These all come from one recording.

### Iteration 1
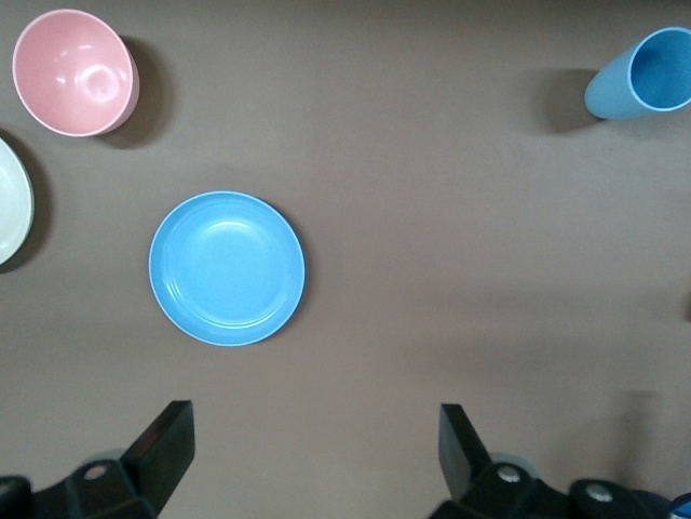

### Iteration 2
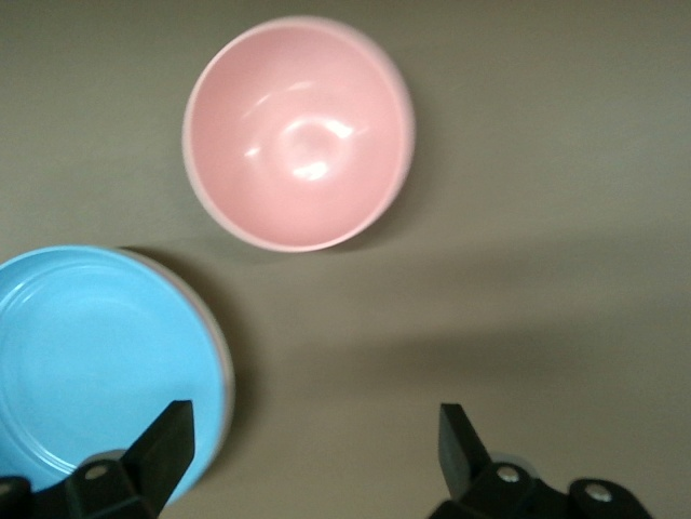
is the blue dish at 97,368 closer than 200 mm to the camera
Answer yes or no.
no

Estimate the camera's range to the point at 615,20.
Depth: 280 mm.

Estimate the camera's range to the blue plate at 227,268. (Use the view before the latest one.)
The depth is 544 mm.

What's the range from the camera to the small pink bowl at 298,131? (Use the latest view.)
It's 292 mm away.

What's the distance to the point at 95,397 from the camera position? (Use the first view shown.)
It's roughly 580 mm from the lens.

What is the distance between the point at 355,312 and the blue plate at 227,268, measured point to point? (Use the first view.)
Around 176 mm.

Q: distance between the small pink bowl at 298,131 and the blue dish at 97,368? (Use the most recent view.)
Roughly 232 mm in a straight line.

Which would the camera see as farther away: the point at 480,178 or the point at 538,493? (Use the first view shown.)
The point at 480,178 is farther.

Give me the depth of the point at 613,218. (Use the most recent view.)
Its depth is about 291 mm.

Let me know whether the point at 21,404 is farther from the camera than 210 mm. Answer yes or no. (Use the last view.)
yes

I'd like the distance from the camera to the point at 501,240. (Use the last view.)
That's 297 mm.

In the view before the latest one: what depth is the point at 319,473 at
591 mm or so.

